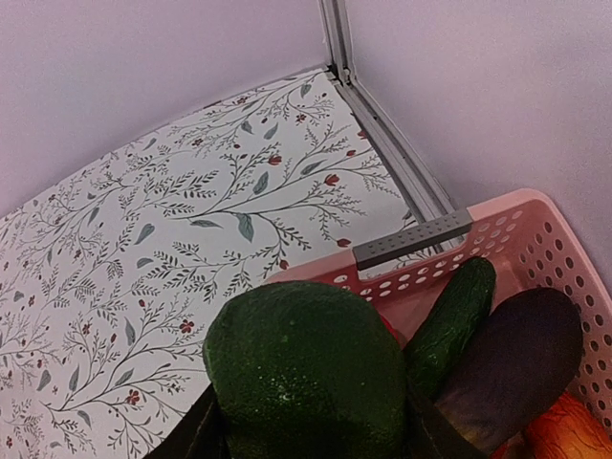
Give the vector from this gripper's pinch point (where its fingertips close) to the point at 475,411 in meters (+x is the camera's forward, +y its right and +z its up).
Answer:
(0.038, 0.083, -0.040)

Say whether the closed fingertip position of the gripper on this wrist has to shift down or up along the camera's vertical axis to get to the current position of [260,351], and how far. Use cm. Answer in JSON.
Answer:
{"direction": "up", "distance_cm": 2.3}

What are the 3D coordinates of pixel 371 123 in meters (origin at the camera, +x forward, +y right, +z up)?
(0.426, 0.087, 0.142)

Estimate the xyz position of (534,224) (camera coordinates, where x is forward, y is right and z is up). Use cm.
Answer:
(19.7, 16.4, 0.2)

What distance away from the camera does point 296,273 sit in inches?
7.52

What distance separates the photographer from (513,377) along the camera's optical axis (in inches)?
5.30

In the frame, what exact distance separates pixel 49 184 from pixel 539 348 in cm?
70.7

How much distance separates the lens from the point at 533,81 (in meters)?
0.15

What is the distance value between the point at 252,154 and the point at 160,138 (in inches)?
6.87

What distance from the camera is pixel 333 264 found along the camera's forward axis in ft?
0.63

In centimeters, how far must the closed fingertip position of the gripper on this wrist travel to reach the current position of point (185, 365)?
20.8

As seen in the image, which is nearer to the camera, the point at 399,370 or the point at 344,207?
the point at 399,370

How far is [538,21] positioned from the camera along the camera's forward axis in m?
0.12

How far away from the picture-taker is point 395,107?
393mm

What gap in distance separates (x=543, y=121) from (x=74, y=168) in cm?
64.2

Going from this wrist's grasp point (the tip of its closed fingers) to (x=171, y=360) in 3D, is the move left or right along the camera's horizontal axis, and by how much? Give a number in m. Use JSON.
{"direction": "left", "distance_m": 0.124}

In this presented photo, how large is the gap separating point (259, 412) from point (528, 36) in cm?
22.4

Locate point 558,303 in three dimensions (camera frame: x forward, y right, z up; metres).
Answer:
(0.159, 0.158, -0.048)

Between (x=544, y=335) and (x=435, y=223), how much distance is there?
9.6 cm

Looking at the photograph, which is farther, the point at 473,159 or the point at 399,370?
the point at 473,159

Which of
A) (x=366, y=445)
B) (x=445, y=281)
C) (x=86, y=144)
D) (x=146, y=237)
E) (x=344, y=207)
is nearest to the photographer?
(x=366, y=445)

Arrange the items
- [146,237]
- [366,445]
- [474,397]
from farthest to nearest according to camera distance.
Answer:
[146,237] → [474,397] → [366,445]

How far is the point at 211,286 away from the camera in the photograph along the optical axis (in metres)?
0.29

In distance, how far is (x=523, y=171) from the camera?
0.20 metres

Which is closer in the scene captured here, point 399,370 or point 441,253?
point 399,370

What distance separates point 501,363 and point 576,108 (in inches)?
5.78

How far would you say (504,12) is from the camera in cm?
14.7
